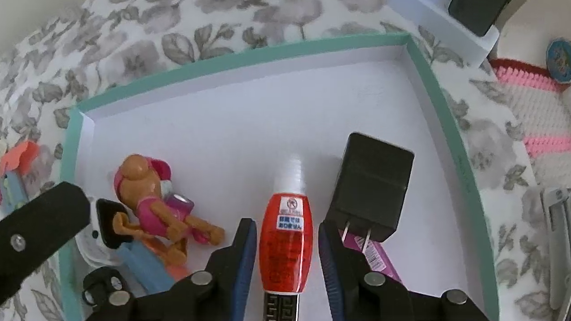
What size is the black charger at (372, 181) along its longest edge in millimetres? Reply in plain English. In the real world, the longest dimension of the black charger at (372, 181) is about 55mm.
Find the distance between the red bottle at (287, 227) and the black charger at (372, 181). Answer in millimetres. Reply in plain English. The straight-line distance between the red bottle at (287, 227) and the black charger at (372, 181) is 52mm.
